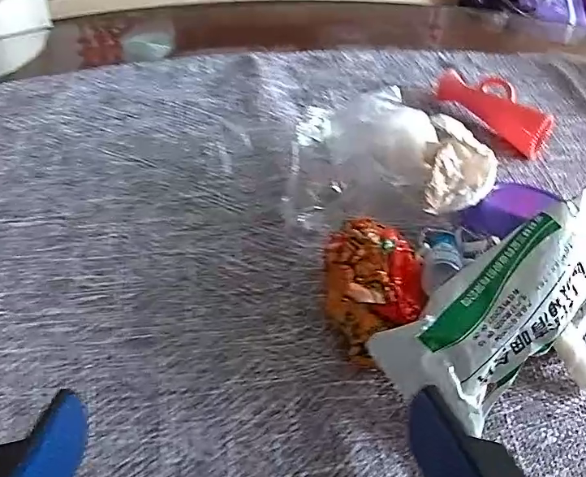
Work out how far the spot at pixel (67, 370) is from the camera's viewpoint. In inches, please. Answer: approx. 8.4 inches
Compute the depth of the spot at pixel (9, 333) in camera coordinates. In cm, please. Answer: approx. 22.2 centimeters
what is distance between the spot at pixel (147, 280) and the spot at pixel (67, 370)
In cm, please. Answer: approx. 6.3 centimeters
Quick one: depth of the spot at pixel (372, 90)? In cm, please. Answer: approx. 38.7 centimeters
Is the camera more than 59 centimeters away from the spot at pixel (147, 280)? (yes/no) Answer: no
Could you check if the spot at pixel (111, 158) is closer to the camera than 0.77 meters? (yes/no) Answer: yes
